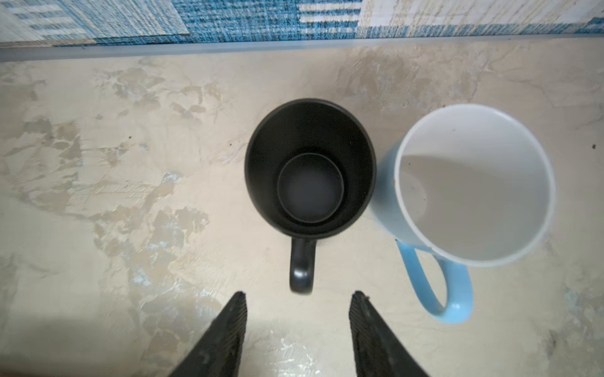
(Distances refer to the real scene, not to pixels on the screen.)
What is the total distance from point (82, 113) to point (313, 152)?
0.914ft

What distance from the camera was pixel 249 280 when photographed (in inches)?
8.42

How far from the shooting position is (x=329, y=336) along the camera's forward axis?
20.3 centimetres

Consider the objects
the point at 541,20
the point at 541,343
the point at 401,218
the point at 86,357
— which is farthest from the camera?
the point at 541,20

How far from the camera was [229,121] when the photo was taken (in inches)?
9.44

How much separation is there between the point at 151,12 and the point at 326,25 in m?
0.203

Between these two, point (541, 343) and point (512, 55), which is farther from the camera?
point (512, 55)

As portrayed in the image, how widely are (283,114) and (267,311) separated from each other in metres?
0.176

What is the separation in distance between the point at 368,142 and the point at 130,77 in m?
0.293

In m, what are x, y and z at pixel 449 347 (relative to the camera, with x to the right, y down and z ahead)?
(0.139, 0.140, 0.196)

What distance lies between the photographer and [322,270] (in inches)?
8.33

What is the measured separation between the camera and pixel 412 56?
238 millimetres

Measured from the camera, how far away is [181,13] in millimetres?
245

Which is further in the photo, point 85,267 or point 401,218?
point 85,267

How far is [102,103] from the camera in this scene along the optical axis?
25.3 centimetres

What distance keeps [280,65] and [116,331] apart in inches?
12.47

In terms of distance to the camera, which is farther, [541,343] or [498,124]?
[541,343]

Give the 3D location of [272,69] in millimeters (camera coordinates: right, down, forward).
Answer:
(-30, -126, 246)

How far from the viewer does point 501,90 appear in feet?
0.744

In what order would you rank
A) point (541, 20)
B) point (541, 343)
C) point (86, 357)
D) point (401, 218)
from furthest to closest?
point (541, 20), point (86, 357), point (541, 343), point (401, 218)

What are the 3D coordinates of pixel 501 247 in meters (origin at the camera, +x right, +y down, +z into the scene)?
(0.111, 0.032, 0.116)

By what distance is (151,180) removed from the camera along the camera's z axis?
23.5cm

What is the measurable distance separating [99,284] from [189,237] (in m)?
0.105
